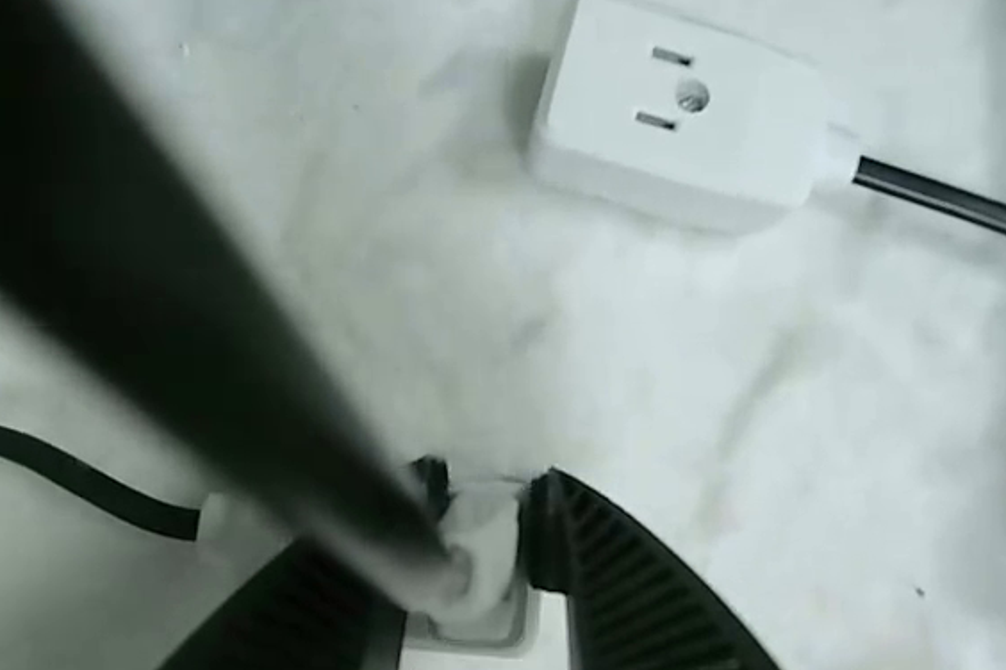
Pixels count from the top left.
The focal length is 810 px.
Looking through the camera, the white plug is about 14 cm away.
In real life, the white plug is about 6 cm long.
